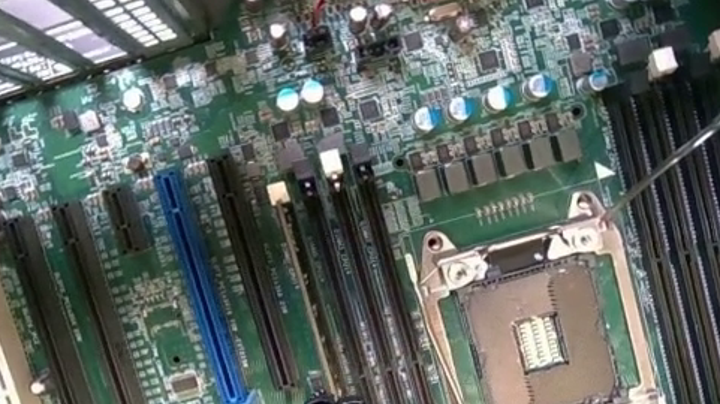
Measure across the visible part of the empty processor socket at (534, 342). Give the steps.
True size ≈ 7.5 cm
Opposite edges: (444, 366), (640, 315)
Size in the image = √((640 − 444)² + (366 − 315)²) = 203 px
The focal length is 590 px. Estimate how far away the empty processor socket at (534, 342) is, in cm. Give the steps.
Distance from the camera = focal length × true size ÷ size in the image = 590 × 7.5 ÷ 203 = 21.8 cm
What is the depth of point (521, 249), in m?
0.22
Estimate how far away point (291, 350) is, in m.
0.23
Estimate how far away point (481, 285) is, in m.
0.22
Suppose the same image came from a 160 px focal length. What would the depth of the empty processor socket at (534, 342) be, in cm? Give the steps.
Distance from the camera = focal length × true size ÷ size in the image = 160 × 7.5 ÷ 203 = 5.9 cm
